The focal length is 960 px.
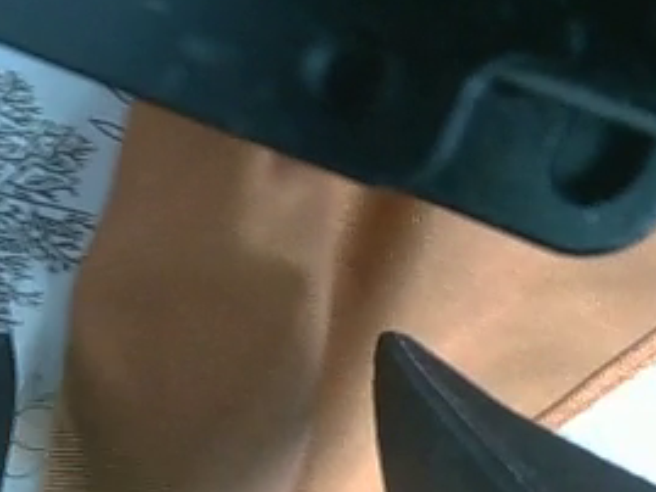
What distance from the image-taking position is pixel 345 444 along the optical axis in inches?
7.43

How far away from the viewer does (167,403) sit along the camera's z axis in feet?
0.511

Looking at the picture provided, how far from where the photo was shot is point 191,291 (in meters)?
0.152

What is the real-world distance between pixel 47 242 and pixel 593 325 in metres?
0.111

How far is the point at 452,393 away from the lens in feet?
0.388

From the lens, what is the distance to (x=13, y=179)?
140 millimetres

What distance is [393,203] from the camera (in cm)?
16.6

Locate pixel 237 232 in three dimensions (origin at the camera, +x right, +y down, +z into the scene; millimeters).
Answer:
(-14, -2, 151)

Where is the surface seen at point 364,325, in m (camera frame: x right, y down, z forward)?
(0.006, 0.014, 0.176)

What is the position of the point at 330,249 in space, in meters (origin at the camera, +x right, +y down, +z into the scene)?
(0.000, 0.001, 0.162)

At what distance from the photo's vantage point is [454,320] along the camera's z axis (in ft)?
0.605

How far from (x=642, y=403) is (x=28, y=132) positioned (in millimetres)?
146

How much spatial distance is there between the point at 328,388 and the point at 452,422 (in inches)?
2.83

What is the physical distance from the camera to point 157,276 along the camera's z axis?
0.494ft

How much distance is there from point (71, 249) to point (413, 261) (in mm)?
60

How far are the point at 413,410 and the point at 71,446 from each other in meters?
0.065

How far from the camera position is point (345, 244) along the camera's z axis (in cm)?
16.5
